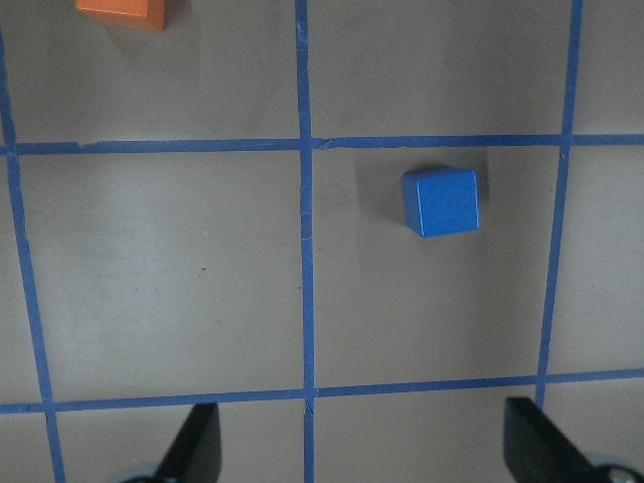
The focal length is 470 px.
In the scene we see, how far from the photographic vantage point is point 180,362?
1.445 feet

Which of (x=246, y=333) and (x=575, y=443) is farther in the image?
(x=575, y=443)

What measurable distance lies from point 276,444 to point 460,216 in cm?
28.7

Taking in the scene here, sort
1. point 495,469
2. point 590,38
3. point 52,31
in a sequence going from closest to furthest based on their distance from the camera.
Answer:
point 52,31, point 590,38, point 495,469

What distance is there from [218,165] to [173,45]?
10.2 centimetres

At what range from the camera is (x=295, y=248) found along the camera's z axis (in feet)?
1.397

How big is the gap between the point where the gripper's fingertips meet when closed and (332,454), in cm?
35.3

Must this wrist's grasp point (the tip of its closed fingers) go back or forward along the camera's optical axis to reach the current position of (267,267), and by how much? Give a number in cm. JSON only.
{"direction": "forward", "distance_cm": 26.7}

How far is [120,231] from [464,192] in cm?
29.5

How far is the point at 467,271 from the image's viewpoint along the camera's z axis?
1.459ft

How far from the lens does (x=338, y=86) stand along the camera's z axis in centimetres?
39.8

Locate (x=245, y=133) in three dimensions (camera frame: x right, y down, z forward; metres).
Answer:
(-0.068, -0.093, 0.400)

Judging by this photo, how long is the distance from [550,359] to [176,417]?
376mm

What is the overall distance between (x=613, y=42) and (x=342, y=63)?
0.791ft

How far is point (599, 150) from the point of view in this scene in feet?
1.410

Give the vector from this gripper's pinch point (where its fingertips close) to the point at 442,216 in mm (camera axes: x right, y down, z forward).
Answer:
(84, -78, 219)

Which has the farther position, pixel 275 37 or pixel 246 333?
pixel 246 333

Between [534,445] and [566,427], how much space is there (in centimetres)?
44.3

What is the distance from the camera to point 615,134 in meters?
0.428

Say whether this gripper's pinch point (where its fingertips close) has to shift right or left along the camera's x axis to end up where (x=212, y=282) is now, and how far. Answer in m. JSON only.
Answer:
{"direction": "left", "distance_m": 0.113}

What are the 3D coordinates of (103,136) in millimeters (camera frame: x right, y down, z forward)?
(-185, -88, 391)

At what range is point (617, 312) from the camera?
0.468 metres

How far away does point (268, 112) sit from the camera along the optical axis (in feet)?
1.306

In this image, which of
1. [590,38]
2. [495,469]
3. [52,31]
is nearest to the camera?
[52,31]

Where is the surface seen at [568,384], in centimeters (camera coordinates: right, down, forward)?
(25.1, 14.8, 48.1)

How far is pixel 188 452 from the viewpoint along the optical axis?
0.380 ft

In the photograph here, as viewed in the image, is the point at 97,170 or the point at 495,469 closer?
the point at 97,170
